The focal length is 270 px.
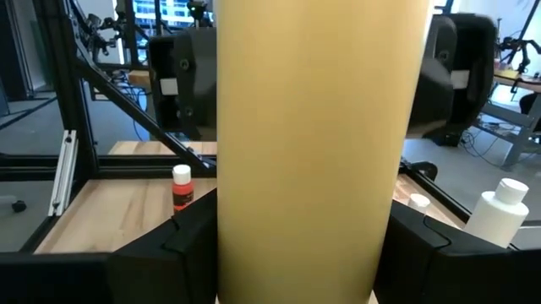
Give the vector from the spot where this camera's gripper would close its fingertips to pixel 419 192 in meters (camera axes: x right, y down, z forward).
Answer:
(0.329, 0.079, 0.505)

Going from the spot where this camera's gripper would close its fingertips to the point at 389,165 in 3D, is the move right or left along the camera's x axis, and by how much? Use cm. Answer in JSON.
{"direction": "right", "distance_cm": 1.8}

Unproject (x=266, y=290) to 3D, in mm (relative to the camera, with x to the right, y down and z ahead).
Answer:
(-1, 36, 70)

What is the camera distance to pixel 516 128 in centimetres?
282.4

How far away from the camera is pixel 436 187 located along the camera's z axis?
0.61m

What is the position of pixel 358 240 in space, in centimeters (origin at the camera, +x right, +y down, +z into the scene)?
(2.2, 2.2, 6.7)

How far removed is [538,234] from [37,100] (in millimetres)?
4971

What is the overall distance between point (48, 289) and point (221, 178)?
41 millimetres

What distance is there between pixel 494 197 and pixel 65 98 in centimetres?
67.2

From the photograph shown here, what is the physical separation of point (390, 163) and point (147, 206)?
1.642 feet

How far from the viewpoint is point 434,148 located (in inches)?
120.50

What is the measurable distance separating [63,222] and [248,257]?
0.49 m

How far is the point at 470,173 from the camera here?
8.420 ft

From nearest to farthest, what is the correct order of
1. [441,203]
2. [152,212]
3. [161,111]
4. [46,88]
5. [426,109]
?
1. [426,109]
2. [161,111]
3. [152,212]
4. [441,203]
5. [46,88]

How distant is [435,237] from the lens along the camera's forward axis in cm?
6.3

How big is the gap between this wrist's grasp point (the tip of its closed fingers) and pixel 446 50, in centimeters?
10.0

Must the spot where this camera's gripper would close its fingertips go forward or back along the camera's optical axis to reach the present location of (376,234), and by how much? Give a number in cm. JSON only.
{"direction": "back", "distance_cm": 4.0}

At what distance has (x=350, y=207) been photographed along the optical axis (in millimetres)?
63

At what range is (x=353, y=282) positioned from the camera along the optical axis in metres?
0.07

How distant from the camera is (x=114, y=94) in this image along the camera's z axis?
492 millimetres

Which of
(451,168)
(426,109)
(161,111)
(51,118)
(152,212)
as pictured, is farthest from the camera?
(51,118)

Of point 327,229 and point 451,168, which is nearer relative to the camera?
point 327,229

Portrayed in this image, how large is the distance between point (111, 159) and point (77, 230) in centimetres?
19.4

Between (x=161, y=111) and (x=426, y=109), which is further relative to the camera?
(x=161, y=111)

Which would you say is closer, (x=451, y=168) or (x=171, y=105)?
(x=171, y=105)

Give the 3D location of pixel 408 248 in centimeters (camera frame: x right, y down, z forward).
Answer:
(3.4, 2.5, 6.7)

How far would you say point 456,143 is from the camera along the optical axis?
3.15 meters
